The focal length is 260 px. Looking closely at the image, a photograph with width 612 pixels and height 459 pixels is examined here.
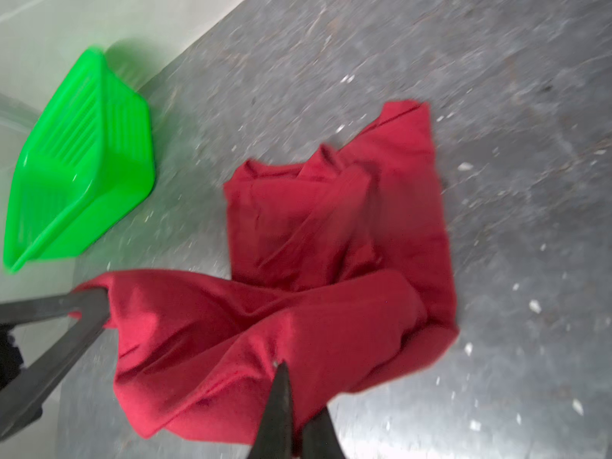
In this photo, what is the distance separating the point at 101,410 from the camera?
1.309ft

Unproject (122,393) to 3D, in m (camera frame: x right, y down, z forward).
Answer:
(-0.093, 0.078, 0.127)

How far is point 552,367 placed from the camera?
0.171 m

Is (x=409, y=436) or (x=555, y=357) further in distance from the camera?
(x=409, y=436)

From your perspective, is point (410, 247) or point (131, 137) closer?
point (410, 247)

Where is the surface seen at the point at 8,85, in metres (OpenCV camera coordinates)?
(-0.598, -0.273, 0.498)

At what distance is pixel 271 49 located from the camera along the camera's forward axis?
0.342 m

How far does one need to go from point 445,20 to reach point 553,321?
24.6 centimetres

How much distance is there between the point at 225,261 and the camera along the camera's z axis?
0.321 metres

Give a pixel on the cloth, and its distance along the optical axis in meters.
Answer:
(336,246), 0.235 meters

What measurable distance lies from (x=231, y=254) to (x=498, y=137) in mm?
276

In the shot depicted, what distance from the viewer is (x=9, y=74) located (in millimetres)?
476

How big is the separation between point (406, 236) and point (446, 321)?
67 millimetres

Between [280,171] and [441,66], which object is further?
[280,171]

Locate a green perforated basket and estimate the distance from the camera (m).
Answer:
[78,166], 0.566 m

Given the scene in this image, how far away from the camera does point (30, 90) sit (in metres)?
0.513

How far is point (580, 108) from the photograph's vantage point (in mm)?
185

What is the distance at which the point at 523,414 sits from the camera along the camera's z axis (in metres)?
0.173

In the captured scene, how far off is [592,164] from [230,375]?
25.1cm
